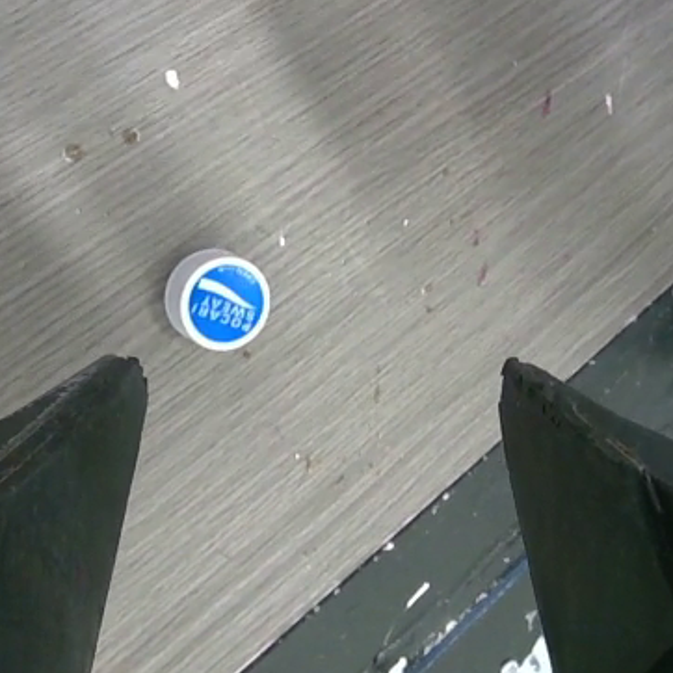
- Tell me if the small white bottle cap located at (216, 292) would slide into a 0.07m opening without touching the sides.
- Yep
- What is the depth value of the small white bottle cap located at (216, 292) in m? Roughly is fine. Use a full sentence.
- Relative to the camera, the small white bottle cap located at (216, 292) sits at a depth of 0.22m.
